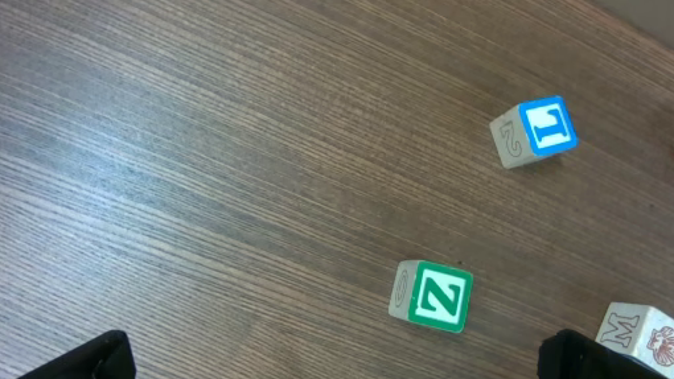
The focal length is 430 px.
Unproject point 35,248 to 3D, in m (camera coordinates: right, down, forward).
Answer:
(-0.147, 0.029, 0.209)

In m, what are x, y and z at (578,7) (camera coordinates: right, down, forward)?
(0.170, -0.128, 0.299)

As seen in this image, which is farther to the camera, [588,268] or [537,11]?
[537,11]

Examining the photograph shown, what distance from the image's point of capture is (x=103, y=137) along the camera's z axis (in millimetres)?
226

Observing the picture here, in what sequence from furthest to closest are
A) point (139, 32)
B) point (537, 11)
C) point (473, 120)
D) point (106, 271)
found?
point (537, 11) > point (473, 120) > point (139, 32) > point (106, 271)

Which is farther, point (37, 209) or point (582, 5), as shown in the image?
point (582, 5)

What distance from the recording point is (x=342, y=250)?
9.30 inches

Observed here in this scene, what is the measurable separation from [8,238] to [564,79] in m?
0.336

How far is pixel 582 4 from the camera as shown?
0.300 m

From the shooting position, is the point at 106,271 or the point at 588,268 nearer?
the point at 106,271

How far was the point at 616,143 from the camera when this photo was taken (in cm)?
28.2

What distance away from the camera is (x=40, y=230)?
21.1cm

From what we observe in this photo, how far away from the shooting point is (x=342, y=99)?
10.04 inches

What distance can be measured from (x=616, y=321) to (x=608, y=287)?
0.084 ft

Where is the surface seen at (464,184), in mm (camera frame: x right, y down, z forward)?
(77, -3, 257)

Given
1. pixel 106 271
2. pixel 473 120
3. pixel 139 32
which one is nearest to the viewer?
pixel 106 271

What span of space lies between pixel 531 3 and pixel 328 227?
0.211 m

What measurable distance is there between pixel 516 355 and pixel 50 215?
10.24 inches

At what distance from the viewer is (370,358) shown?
22.7 cm

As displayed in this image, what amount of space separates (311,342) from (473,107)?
6.75 inches

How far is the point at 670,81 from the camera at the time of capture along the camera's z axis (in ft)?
0.986

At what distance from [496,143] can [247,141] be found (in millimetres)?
150

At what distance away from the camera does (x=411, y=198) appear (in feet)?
0.818
